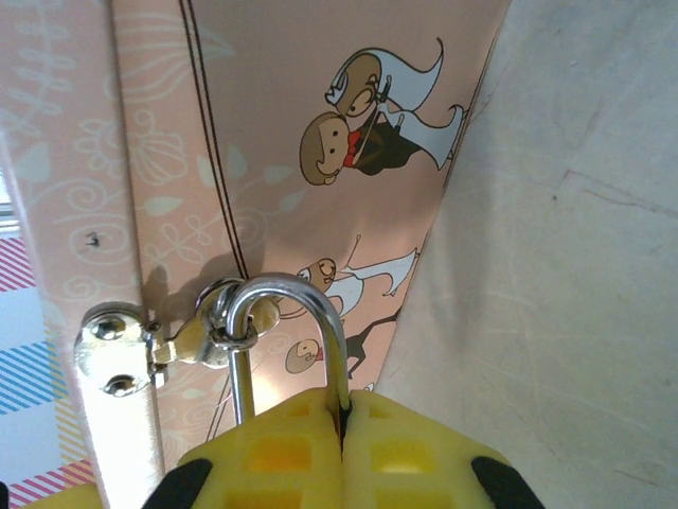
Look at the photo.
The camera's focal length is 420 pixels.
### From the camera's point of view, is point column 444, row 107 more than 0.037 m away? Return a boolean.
True

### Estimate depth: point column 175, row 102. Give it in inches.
Close to 2.5 in.

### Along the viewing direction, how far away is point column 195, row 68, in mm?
The camera is 62 mm from point column 195, row 68.

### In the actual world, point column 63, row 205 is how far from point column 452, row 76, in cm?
The distance is about 7.4 cm.

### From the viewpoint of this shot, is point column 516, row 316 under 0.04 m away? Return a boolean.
False

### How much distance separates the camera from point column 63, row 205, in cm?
Roughly 6.3 cm.

